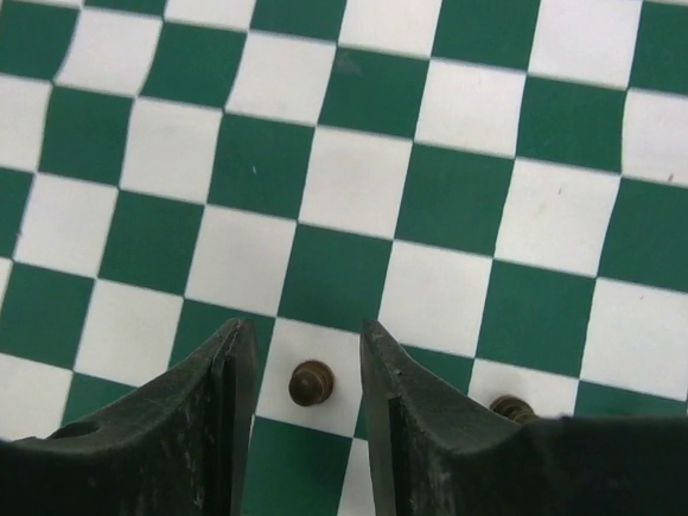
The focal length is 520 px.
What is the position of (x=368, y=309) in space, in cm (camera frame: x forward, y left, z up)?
(19.1, -0.9, -1.9)

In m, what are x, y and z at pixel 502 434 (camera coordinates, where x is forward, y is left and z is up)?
(0.065, -0.020, -0.022)

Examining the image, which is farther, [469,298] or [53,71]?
[53,71]

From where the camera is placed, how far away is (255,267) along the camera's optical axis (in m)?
0.20

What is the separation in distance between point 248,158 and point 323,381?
90mm

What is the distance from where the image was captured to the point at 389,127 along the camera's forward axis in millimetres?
199

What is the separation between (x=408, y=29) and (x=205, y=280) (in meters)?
0.13

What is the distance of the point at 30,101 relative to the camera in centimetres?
20.9

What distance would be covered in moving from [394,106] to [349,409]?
11.6 centimetres

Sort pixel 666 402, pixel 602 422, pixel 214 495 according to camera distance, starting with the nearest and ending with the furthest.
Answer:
pixel 602 422
pixel 214 495
pixel 666 402

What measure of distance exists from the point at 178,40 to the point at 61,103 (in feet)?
0.18

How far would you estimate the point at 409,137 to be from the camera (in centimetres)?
19.8

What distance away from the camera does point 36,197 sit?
0.669 ft

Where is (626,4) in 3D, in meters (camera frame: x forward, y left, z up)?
(0.200, -0.108, 0.097)

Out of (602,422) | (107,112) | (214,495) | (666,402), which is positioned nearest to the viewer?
(602,422)

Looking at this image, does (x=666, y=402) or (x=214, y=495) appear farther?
(x=666, y=402)

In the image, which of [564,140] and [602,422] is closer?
[602,422]

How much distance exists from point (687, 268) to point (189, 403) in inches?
7.12

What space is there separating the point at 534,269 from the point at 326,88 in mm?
105

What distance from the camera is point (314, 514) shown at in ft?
0.60

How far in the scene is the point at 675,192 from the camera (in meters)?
0.19

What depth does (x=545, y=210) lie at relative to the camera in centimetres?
19.2

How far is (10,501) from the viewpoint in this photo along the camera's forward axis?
0.131 ft
